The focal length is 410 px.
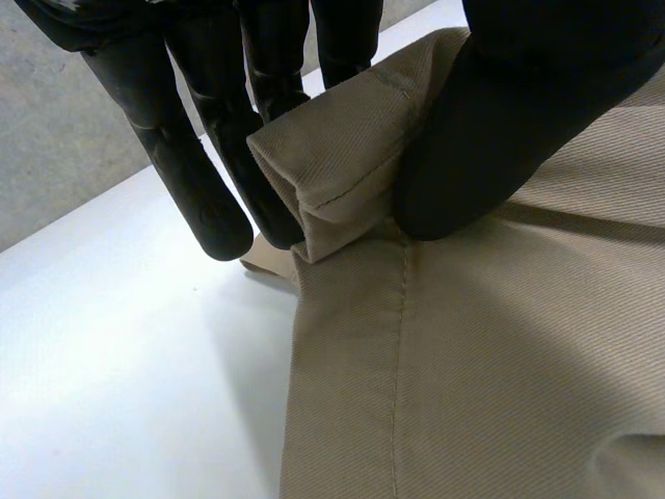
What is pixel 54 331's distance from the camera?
309 millimetres

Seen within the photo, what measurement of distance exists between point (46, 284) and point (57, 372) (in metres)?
0.163

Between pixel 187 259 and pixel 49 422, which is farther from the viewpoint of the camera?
pixel 187 259

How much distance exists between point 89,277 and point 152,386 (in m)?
0.188

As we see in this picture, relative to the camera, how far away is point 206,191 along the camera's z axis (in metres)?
0.118

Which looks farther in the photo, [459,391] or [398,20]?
[398,20]

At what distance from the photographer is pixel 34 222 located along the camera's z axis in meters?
0.556

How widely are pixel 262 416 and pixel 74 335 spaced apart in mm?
192

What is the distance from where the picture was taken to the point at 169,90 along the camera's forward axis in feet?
0.368

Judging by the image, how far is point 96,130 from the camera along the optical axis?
21.56 inches

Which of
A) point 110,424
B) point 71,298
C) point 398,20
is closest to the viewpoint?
point 110,424

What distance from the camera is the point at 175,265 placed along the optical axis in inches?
12.38

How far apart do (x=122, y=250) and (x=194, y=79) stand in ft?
1.005

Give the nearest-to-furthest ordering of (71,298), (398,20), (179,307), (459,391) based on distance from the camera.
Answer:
(459,391) < (179,307) < (71,298) < (398,20)

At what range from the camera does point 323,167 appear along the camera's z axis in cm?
10.0

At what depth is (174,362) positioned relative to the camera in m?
0.229

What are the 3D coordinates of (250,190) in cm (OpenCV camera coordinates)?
(-2.6, -2.0, 13.0)

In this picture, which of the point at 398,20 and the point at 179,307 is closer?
the point at 179,307

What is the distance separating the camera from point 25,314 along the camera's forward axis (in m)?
0.355

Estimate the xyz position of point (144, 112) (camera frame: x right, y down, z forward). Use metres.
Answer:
(-0.052, -0.039, 0.111)

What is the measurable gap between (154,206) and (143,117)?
13.82 inches

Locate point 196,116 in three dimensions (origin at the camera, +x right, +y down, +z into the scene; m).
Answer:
(-0.200, -0.200, 0.596)

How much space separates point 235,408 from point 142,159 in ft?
1.656
